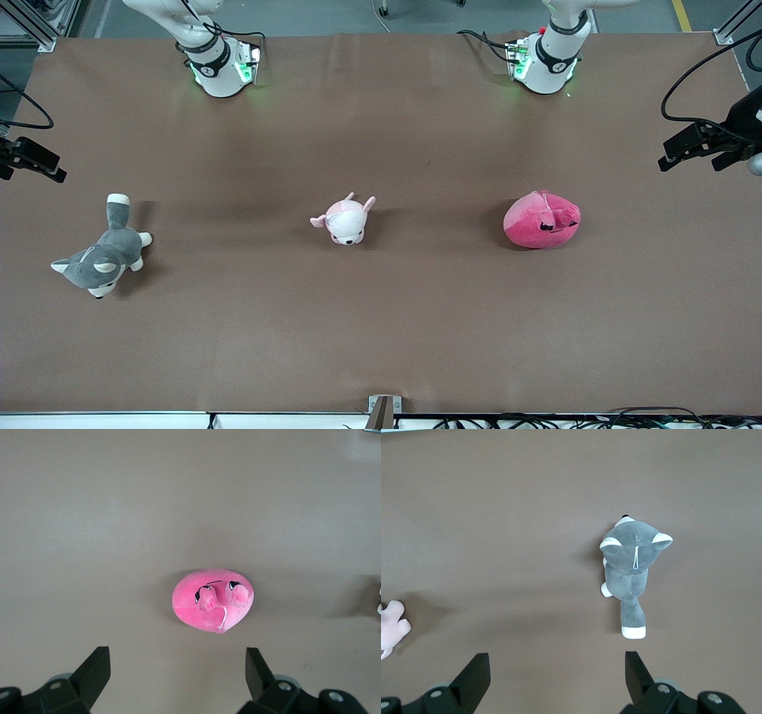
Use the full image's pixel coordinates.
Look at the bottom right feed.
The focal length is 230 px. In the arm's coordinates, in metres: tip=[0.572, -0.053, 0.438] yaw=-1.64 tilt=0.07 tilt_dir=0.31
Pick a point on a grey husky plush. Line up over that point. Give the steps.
Grey husky plush: at (631, 574)
Where the gripper would land: (571, 586)
Error right in the image ≈ 0.131 m
Error up in the image ≈ 0.034 m
Image right, in the arm's axes = (cos(yaw), sin(yaw)) = (cos(-1.64), sin(-1.64)) = (-0.069, -0.998)
Image up, in the arm's axes = (-sin(yaw), cos(yaw)) = (0.998, -0.069)
Move = error right × image right + error up × image up = 0.131 × (-0.069, -0.998) + 0.034 × (0.998, -0.069) = (0.025, -0.133) m
Target = tip + move = (0.572, -0.053) + (0.025, -0.133) = (0.597, -0.186) m
Length of the move = √(0.025² + (-0.133)²) = 0.135 m
Lined up already (within 0.02 m)? 0.135 ≥ 0.02, so no
